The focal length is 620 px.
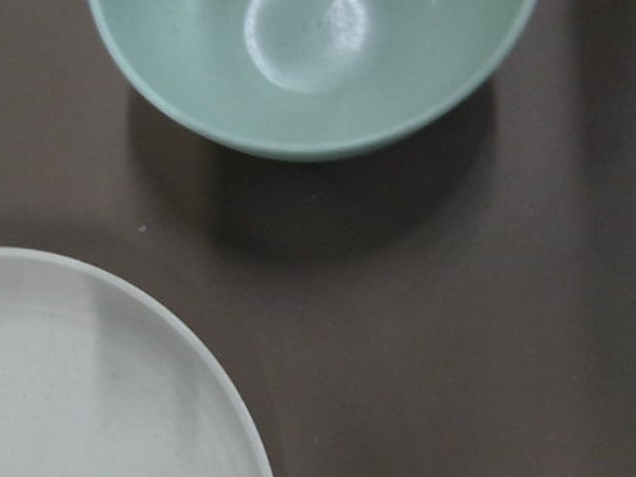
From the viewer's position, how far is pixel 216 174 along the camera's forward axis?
230mm

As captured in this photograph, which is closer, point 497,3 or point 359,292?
point 497,3

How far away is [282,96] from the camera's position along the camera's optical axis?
0.735ft

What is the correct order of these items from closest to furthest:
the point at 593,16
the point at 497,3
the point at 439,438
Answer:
the point at 497,3 < the point at 439,438 < the point at 593,16

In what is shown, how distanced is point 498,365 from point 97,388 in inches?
5.48

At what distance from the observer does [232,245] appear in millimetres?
225

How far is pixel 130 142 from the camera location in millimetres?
233

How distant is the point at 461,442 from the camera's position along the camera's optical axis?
0.210 m

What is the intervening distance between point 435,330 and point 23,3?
204 mm

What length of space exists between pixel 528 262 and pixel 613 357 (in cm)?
4.1

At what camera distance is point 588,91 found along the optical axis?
22.9 centimetres

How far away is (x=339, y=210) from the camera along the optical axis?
22.6 cm

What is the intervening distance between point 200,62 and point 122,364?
108 millimetres

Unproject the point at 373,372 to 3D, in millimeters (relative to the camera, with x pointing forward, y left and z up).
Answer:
(216, -19, -46)

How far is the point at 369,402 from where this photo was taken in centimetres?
21.4

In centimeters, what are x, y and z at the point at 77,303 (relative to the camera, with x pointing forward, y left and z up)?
(21.1, 8.3, -2.2)

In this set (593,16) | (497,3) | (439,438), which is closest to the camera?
(497,3)

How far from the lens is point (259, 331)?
0.721 feet

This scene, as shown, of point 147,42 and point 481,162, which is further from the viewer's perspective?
point 481,162

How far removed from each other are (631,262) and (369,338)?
3.65 inches

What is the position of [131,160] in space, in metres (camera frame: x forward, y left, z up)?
(0.232, 0.070, 0.029)

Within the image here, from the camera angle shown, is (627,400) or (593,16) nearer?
(627,400)

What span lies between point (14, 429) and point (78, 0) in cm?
16.5
